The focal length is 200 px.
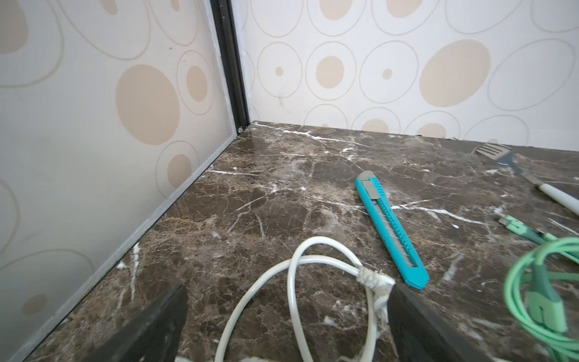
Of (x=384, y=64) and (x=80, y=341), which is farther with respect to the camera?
(x=384, y=64)

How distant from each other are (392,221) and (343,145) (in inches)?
7.25

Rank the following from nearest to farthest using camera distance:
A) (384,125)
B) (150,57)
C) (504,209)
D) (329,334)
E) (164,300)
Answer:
(164,300)
(329,334)
(504,209)
(150,57)
(384,125)

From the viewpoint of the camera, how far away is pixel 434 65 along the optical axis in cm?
36.8

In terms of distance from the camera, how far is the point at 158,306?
77mm

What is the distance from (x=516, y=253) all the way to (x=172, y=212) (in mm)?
399

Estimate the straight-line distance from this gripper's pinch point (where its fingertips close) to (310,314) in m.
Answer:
0.101

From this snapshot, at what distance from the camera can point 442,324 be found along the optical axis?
0.224ft

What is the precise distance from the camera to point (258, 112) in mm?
513

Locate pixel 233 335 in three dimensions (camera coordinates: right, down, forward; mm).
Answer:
(-43, 119, 166)

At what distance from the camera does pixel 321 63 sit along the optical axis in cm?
41.4

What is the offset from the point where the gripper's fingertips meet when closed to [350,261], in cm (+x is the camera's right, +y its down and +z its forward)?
(6.7, 2.7, 11.6)

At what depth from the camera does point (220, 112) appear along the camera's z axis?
0.465m

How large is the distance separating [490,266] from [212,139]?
47.2cm

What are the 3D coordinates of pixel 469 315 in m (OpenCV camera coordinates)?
(0.154, 0.106, 0.170)

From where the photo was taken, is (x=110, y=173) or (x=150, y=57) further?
(x=150, y=57)

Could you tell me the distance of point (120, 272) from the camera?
21.3 cm

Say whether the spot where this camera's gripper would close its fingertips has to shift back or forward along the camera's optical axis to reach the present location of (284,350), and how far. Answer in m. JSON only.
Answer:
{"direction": "forward", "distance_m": 0.064}

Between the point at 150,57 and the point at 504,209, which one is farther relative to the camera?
the point at 150,57

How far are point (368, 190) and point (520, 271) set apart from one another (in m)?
0.147

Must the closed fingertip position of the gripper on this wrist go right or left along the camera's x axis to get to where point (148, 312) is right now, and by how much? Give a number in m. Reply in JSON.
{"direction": "left", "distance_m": 0.050}

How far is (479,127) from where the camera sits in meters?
0.400

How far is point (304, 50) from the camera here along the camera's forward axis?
1.343 feet

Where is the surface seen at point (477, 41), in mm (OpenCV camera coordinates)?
(317, -217, 335)

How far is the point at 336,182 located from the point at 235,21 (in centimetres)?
37.2

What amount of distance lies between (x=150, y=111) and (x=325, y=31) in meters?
0.335

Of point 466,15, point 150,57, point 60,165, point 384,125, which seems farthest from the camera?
point 384,125
